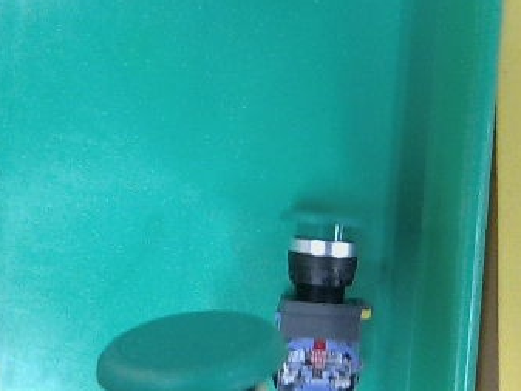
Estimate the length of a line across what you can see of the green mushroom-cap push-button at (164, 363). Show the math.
Physical span ≈ 3.7 cm
Edges: (98, 363), (280, 363)
Apparent span = 280 - 98 = 182 px
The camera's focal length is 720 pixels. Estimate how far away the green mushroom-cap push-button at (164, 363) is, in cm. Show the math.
Depth = focal length · physical span / apparent span = 720 · 3.7 / 182 = 14.6 cm
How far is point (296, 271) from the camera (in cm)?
30.6
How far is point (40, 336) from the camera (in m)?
0.337
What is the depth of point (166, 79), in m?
0.340
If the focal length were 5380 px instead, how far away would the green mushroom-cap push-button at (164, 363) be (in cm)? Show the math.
Depth = focal length · physical span / apparent span = 5380 · 3.7 / 182 = 109.4 cm
